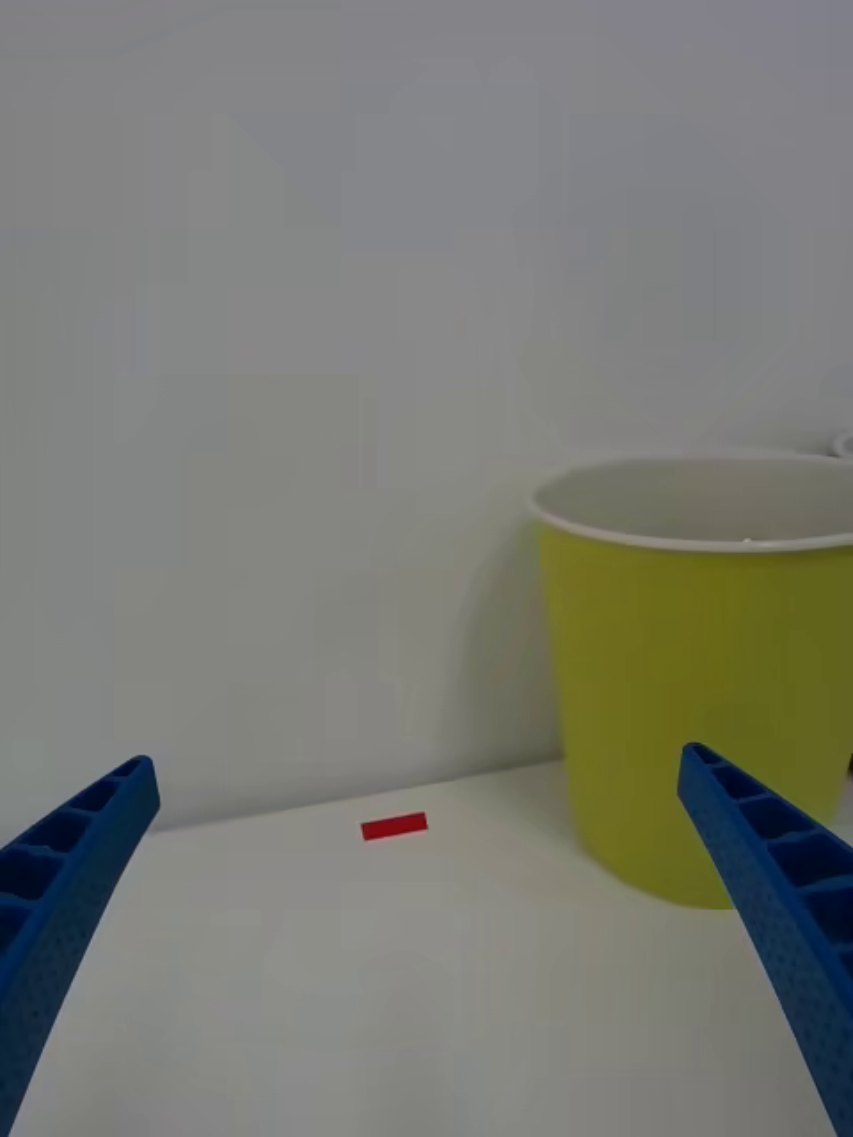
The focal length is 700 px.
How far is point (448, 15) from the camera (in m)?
0.386
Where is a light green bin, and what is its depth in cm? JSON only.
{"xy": [713, 711], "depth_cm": 34.6}
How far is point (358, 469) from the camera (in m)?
0.454
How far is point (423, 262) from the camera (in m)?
0.421
